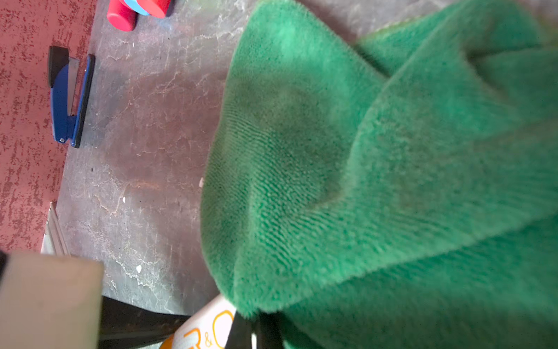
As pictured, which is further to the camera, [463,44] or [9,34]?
[9,34]

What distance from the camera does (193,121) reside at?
185 mm

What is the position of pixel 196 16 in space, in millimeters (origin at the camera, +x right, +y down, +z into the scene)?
(-72, -127, 201)

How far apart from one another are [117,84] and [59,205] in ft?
1.070

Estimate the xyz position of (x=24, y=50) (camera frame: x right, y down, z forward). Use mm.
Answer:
(-488, -222, 409)

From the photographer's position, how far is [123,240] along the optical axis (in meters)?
0.239

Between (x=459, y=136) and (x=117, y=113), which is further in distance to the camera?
(x=117, y=113)

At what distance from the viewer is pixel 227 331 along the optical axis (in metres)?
0.102

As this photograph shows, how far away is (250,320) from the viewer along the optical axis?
80mm

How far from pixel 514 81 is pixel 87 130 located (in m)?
0.497

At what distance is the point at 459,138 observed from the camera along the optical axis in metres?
0.077

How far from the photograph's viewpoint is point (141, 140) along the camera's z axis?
0.788 ft

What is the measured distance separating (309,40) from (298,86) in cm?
2.1

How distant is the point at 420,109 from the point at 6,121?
670 mm

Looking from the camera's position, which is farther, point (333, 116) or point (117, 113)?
point (117, 113)

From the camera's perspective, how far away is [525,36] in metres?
0.079

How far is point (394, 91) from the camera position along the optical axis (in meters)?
0.088
